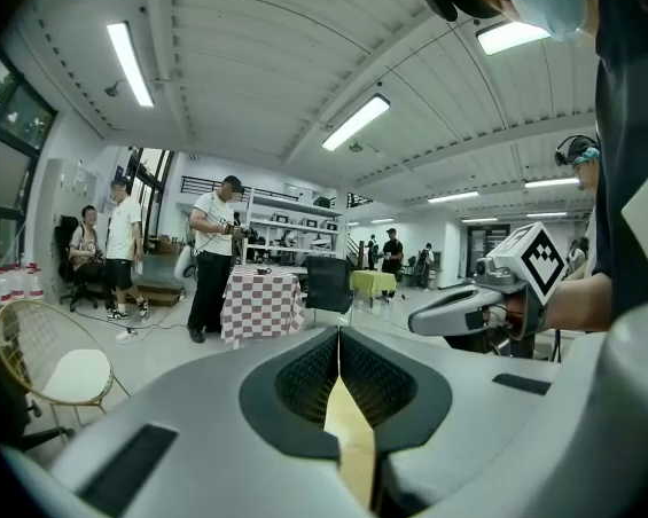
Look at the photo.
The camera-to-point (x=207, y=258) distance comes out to 1.59 m.
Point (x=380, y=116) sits 1.91 m from the camera.
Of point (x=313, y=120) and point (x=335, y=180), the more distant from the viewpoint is point (x=335, y=180).
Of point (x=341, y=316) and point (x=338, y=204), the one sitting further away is point (x=338, y=204).
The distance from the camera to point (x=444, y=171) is 3.03 m.
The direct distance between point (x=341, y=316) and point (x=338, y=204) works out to 2.87 m.
